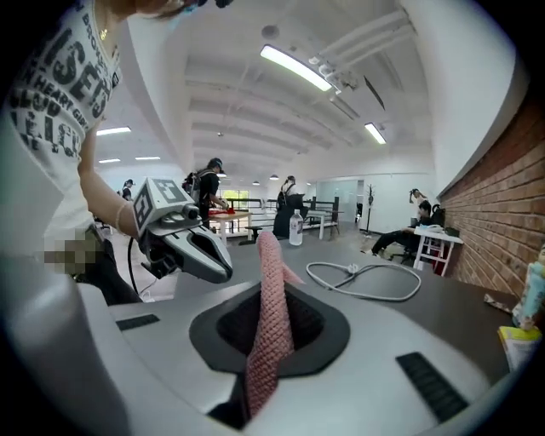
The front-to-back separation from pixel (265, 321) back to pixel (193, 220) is 5.4 inches.
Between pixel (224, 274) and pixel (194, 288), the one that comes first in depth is pixel (224, 274).
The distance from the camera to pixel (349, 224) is 211.9 inches.
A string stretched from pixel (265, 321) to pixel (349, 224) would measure 250.1 inches.
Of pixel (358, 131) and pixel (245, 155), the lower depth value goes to pixel (358, 131).
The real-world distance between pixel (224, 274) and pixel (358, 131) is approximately 224.2 inches.
